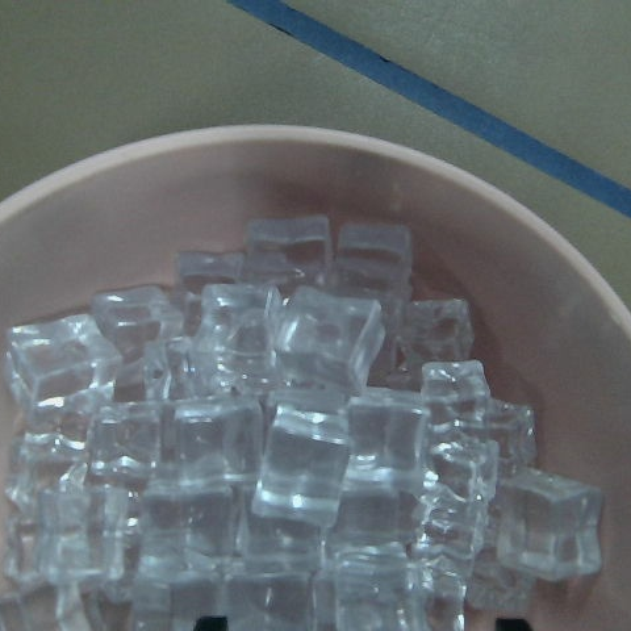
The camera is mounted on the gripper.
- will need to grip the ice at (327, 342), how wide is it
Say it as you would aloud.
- Three centimetres
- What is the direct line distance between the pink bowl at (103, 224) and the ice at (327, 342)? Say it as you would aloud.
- Seven centimetres
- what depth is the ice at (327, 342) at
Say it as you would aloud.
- Sixteen centimetres
